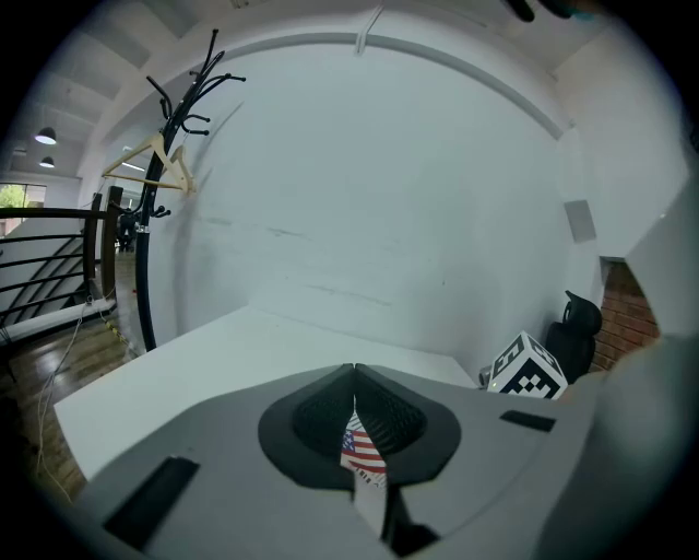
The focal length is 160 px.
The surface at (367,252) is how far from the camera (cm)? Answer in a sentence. It's 51.0 centimeters away.
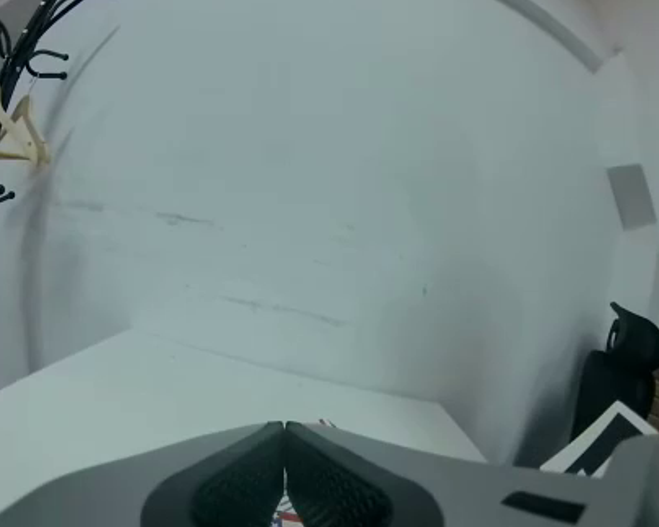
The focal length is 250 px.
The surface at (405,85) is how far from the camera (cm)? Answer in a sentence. It's 54.7 centimeters away.
